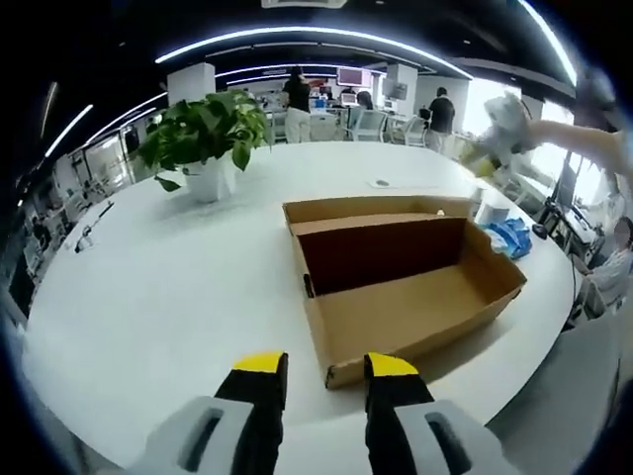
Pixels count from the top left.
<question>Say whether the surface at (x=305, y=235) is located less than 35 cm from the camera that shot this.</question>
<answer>yes</answer>
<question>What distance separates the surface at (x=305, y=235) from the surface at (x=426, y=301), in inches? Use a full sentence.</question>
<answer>The distance separating the surface at (x=305, y=235) and the surface at (x=426, y=301) is roughly 7.7 in.</answer>
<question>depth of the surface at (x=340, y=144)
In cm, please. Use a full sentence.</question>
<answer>The surface at (x=340, y=144) is at a depth of 92.1 cm.</answer>
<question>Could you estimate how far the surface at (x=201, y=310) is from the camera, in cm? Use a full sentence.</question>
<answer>The surface at (x=201, y=310) has a depth from the camera of 25.5 cm.</answer>
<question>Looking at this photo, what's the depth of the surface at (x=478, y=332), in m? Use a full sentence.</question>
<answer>The surface at (x=478, y=332) lies at roughly 0.233 m from the camera.</answer>
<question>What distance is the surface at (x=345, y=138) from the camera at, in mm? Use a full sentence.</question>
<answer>Along the camera's viewing axis, the surface at (x=345, y=138) is 2554 mm out.</answer>
